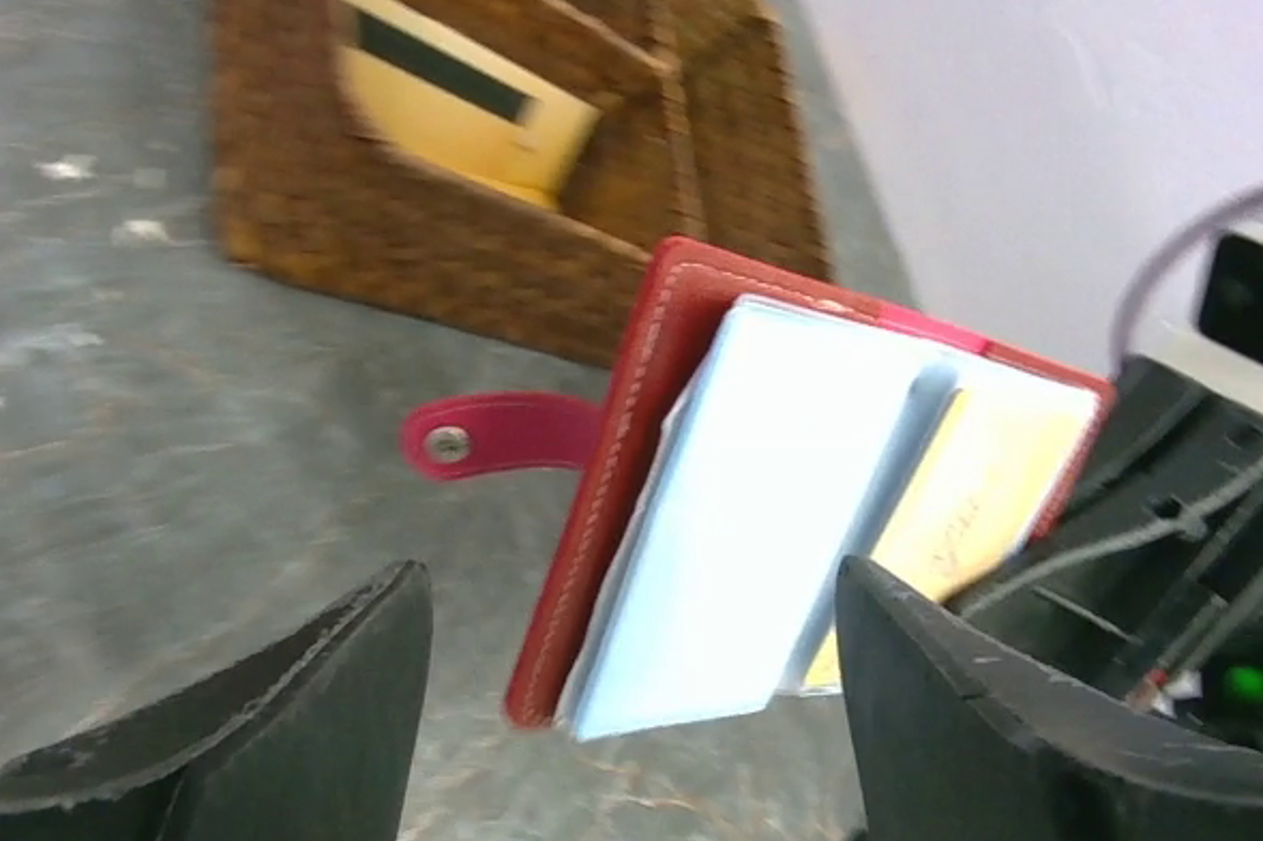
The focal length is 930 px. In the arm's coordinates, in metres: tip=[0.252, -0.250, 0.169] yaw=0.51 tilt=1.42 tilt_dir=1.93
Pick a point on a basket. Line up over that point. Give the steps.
Basket: at (631, 24)
Going straight down, the gripper lands at: (209, 726)
Gap right in the picture ≈ 0.085 m
Gap up in the picture ≈ 0.291 m
Picture right, in the arm's axes = (cos(yaw), sin(yaw)) = (cos(0.51), sin(0.51)) = (0.873, 0.488)
Picture up, in the arm's axes = (-sin(yaw), cos(yaw)) = (-0.488, 0.873)
Move = gap right × picture right + gap up × picture up = 0.085 × (0.873, 0.488) + 0.291 × (-0.488, 0.873) = (-0.068, 0.296) m
Goal = tip + move = (0.252, -0.250) + (-0.068, 0.296) = (0.184, 0.046) m
Distance to move = √((-0.068)² + 0.296²) = 0.304 m
Lined up already (within 0.02 m)? 0.304 ≥ 0.02, so no
